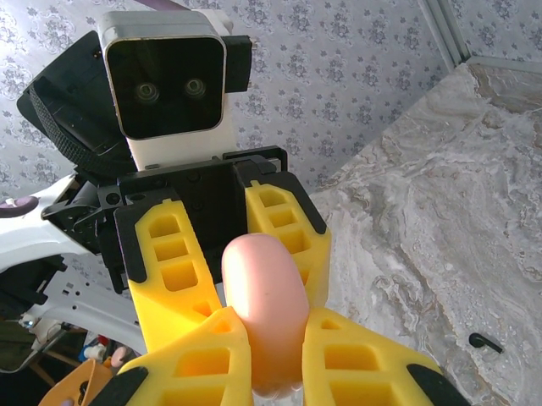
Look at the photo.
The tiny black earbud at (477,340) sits 38.0 centimeters from the gripper's fingertips.
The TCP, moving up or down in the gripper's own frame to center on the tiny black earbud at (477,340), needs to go 23.0 centimeters down.
